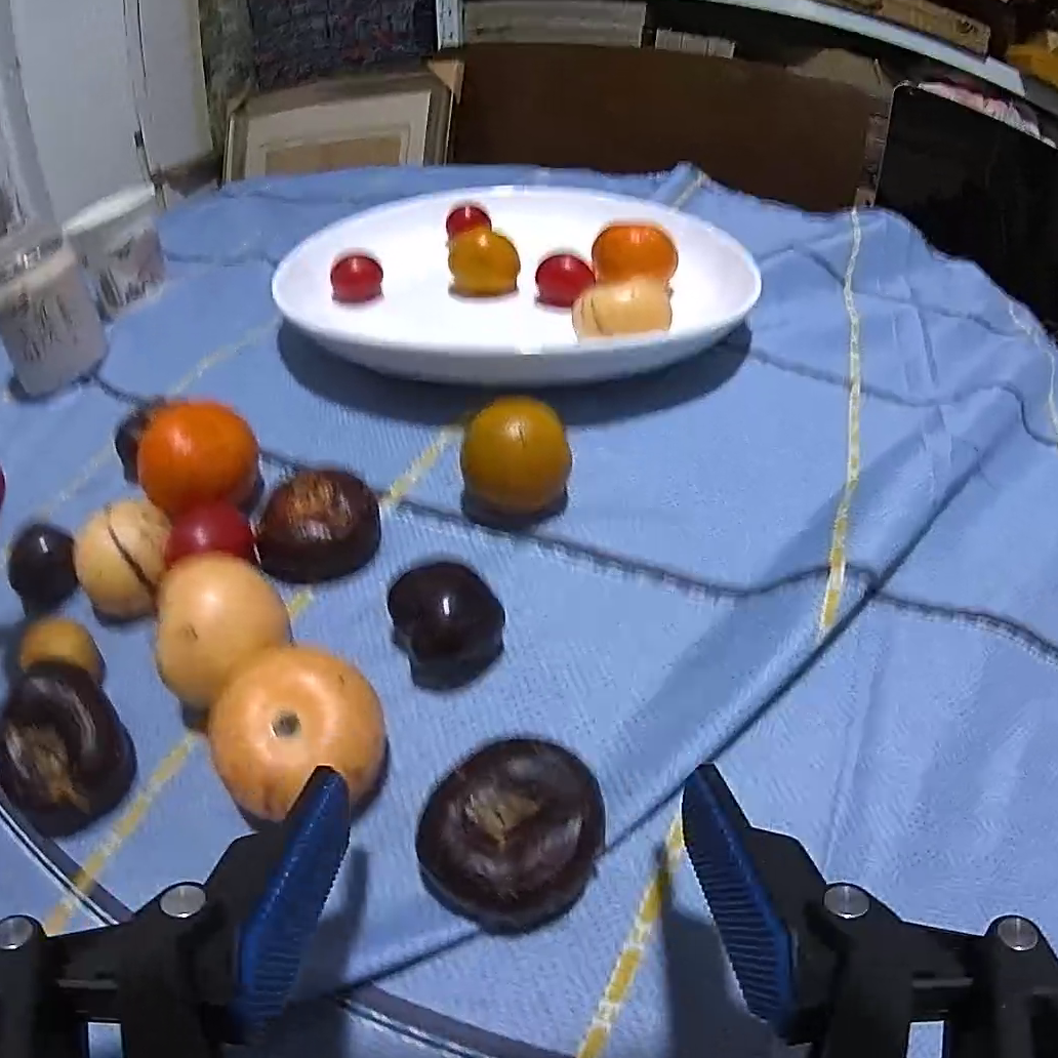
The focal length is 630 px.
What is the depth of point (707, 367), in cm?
27.8
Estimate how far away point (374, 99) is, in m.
1.01
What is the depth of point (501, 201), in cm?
36.6
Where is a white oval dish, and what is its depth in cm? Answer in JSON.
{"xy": [449, 354], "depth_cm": 22.1}
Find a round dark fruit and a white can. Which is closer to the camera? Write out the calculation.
Round dark fruit: at (512, 830), depth ≈ 12.2 cm
White can: at (44, 312), depth ≈ 25.3 cm
Depths: 12.2 < 25.3
Closer to the camera: round dark fruit
